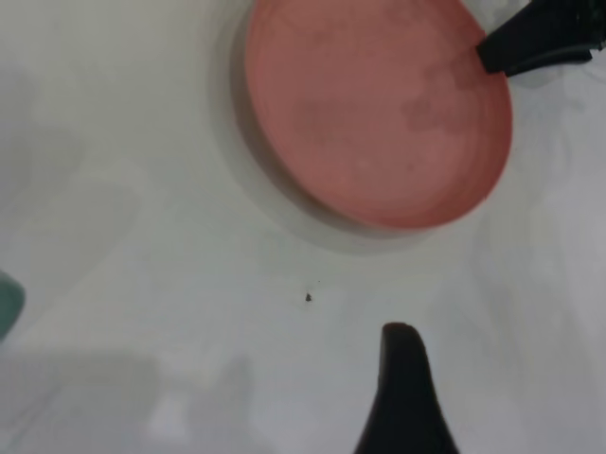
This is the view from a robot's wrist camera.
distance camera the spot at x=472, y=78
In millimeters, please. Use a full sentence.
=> The depth of the spot at x=472, y=78 is 433 mm.
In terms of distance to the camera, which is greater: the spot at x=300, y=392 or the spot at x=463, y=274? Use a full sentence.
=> In terms of distance to the camera, between the spot at x=300, y=392 and the spot at x=463, y=274 the larger belongs to the spot at x=463, y=274.
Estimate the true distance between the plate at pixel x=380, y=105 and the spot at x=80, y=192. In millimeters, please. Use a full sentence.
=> The plate at pixel x=380, y=105 and the spot at x=80, y=192 are 203 mm apart.
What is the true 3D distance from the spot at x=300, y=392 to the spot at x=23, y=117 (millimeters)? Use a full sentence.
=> A straight line from the spot at x=300, y=392 to the spot at x=23, y=117 would be 213 mm long.
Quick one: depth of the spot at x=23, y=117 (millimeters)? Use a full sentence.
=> The spot at x=23, y=117 is at a depth of 309 mm.
